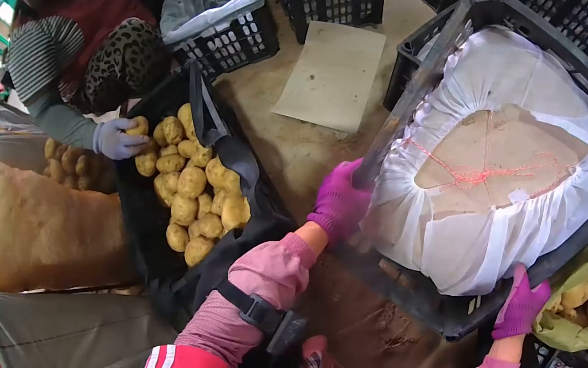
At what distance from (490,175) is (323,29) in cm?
77.5

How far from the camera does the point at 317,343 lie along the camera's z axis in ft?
1.822

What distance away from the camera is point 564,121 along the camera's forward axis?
18.9 cm

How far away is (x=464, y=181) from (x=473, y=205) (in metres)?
0.038

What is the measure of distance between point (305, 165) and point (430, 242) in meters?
0.478

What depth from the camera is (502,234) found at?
0.948 feet

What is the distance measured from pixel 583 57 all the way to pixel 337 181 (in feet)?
1.245

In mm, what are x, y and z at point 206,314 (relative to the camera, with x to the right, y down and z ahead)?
(-116, 155, 299)

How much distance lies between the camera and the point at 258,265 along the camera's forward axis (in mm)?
327

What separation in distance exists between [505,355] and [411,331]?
1.389 ft

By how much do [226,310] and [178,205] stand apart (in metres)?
0.410

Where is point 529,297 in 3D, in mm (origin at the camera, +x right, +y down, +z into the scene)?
(320, 155, 246)

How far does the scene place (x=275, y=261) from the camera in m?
0.324

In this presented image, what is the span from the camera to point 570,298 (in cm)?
27.2

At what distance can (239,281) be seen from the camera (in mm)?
329

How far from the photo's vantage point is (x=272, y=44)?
0.885 m

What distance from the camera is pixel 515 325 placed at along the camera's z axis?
23.8 cm

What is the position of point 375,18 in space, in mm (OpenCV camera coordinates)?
(262, -620, 840)
